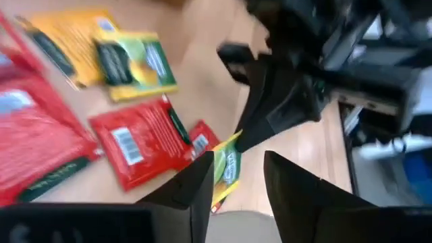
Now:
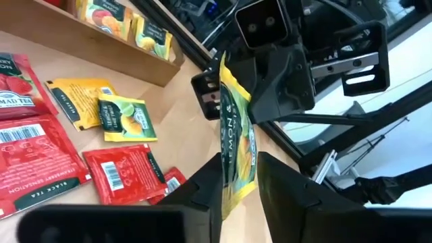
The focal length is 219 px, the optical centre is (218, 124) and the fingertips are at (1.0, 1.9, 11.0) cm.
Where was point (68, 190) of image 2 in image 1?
[78, 172]
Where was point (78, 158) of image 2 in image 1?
[83, 129]
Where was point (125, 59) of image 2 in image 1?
out of view
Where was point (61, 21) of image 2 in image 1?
out of view
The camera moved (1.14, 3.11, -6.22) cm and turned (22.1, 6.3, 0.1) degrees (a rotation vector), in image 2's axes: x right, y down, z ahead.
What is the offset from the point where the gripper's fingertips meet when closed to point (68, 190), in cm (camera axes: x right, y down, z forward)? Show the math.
In image 1: (78, 172)
Lens distortion: small
Corrected for the turn = (78, 172) rotated by (-22.1, -6.3, -0.1) degrees = (8, 285)
Parallax in y = 285 − 190 = 95 px
Pixels from centre = 285 − 124 = 161 px
Depth = (focal length × move down − pixels from centre × move ahead) ÷ parallax = (219 × 3.11 − 161 × (-6.22)) ÷ 95 = (681.09 − (-1001.42)) ÷ 95 = 1682.51 ÷ 95 = 17.7 cm
Right of the camera ≈ -12.3 cm
Down from the camera ≈ 5.4 cm
From the fingertips = (right, down, depth) − fingertips = (-12.3, 5.4, 17.7) − (1.0, 1.9, 11.0) = (-13.3, 3.5, 6.7) cm
Between the fingers? no
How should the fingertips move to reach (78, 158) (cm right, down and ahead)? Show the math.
In image 1: (83, 129)
Lens distortion: small
Corrected for the turn = (83, 129) rotated by (-22.1, -6.3, -0.1) degrees = (32, 224)
Parallax in y = 224 − 158 = 66 px
Pixels from centre = 224 − 124 = 100 px
Depth = (focal length × move down − pixels from centre × move ahead) ÷ parallax = (219 × 3.11 − 100 × (-6.22)) ÷ 66 = (681.09 − (-622)) ÷ 66 = 1303.09 ÷ 66 = 19.7 cm
Right of the camera = (x − centre x) × depth ÷ focal length = (78 − 218) × 19.7 ÷ 219 = -12.6 cm
Down from the camera = (y − centre y) × depth ÷ focal length = (158 − 124) × 19.7 ÷ 219 = 3.1 cm
From the fingertips = (right, down, depth) − fingertips = (-12.6, 3.1, 19.7) − (1.0, 1.9, 11.0) = (-13.6, 1.2, 8.7) cm
Between the fingers? no
